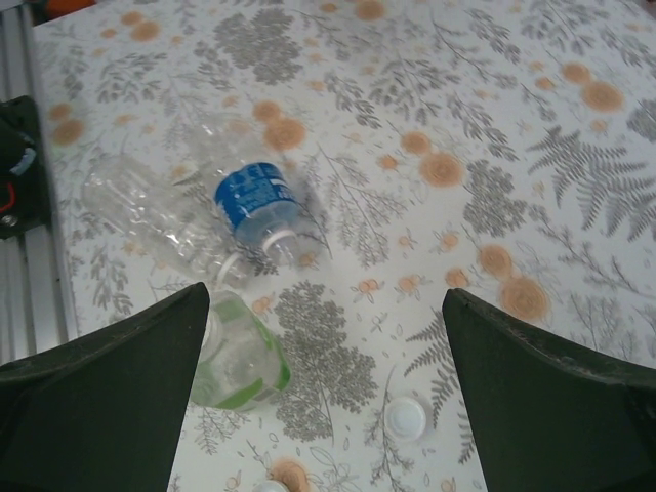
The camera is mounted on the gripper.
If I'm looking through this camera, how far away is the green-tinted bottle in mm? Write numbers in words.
Two hundred thirty-three millimetres

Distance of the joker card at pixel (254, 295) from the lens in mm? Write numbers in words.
No joker card in this image

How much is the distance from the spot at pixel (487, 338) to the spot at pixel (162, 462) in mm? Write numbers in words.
Ninety-five millimetres

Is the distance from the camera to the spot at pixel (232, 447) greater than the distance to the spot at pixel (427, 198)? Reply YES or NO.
NO

